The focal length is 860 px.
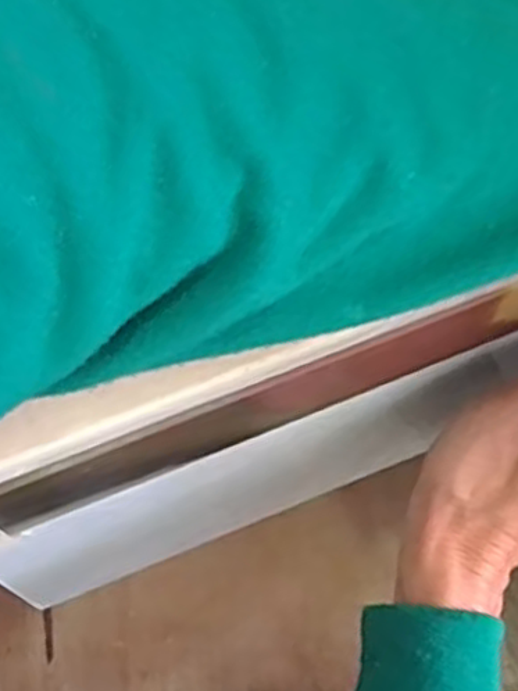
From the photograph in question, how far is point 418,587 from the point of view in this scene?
33.0 cm

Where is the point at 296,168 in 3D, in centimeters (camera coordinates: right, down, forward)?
(0.6, -2.9, 14.8)

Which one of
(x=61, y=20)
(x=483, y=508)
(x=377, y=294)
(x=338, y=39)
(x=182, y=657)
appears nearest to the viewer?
(x=61, y=20)

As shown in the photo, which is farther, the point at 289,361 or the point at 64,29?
the point at 289,361

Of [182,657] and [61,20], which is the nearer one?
[61,20]

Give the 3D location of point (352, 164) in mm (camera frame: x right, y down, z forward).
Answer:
(15, -31, 153)

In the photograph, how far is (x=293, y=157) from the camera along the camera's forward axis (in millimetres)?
146

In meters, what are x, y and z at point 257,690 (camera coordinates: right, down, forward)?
(-0.002, 0.294, 0.721)

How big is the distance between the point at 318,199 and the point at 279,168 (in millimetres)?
11

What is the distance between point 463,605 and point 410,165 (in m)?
0.215

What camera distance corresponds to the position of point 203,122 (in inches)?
5.37

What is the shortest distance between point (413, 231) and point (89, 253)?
7.1cm

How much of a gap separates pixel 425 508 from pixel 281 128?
0.223m

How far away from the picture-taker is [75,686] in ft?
2.345

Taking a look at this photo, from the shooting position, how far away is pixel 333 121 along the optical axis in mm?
147

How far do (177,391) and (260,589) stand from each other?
0.540 meters

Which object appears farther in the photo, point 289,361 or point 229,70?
point 289,361

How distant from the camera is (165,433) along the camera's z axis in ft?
0.873

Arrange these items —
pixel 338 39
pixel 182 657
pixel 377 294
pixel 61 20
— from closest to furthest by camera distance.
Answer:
pixel 61 20 → pixel 338 39 → pixel 377 294 → pixel 182 657

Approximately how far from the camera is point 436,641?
1.044 ft

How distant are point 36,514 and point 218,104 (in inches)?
7.33

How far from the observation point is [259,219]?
5.96 inches

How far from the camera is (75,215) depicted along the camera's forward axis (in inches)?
5.18
